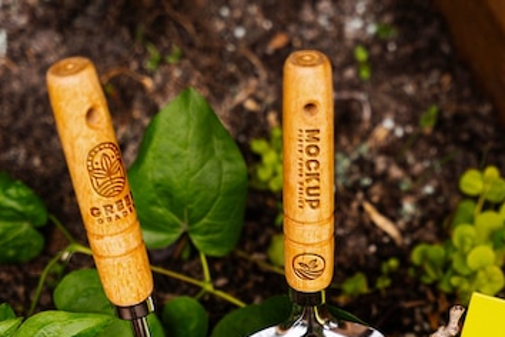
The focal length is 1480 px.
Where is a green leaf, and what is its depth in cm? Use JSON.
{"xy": [190, 179], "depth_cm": 90.2}
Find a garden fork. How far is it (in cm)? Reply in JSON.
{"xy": [308, 320], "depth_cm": 82.4}
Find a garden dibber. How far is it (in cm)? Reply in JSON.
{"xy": [114, 237], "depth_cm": 74.0}
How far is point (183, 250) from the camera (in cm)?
97.3
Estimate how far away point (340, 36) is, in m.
1.099
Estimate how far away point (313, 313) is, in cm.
82.0
